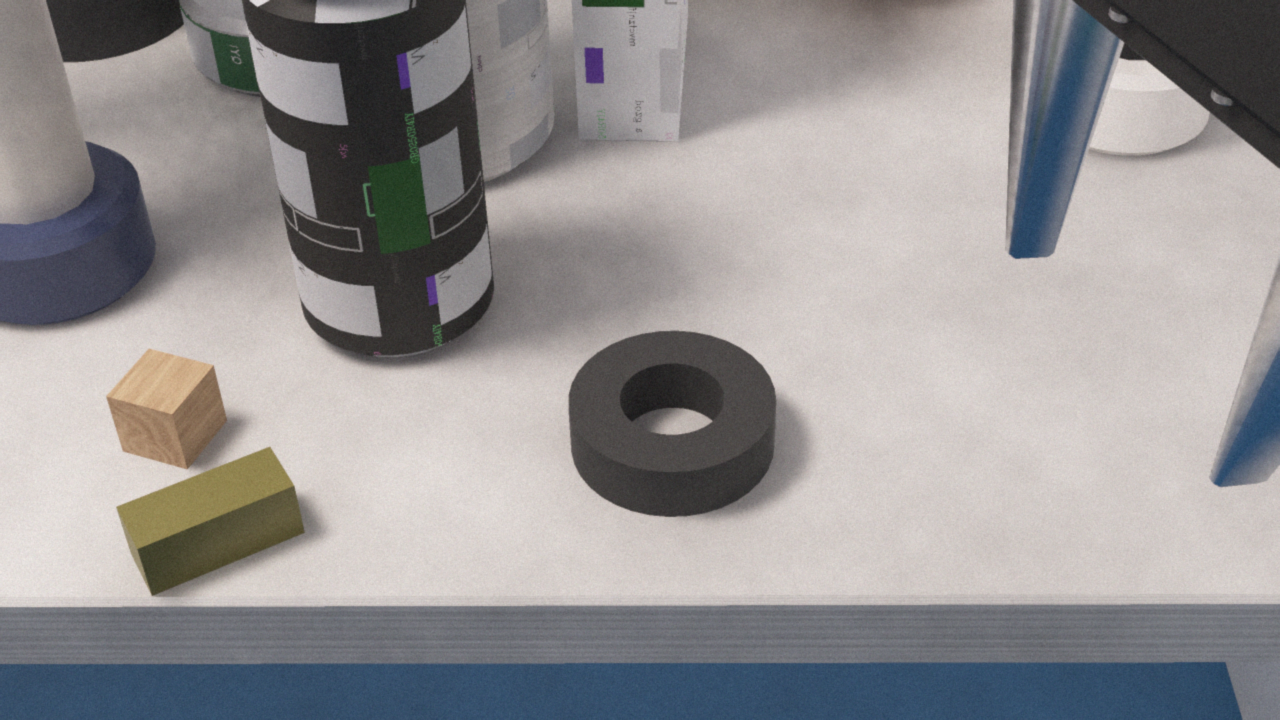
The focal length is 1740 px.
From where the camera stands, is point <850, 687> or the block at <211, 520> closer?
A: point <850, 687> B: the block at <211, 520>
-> B
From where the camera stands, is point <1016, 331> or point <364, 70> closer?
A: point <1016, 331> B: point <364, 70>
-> B
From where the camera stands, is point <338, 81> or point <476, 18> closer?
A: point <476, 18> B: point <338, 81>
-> B
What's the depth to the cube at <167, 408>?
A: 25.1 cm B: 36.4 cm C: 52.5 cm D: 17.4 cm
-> C
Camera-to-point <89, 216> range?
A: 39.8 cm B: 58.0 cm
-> B
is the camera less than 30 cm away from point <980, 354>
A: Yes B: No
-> B
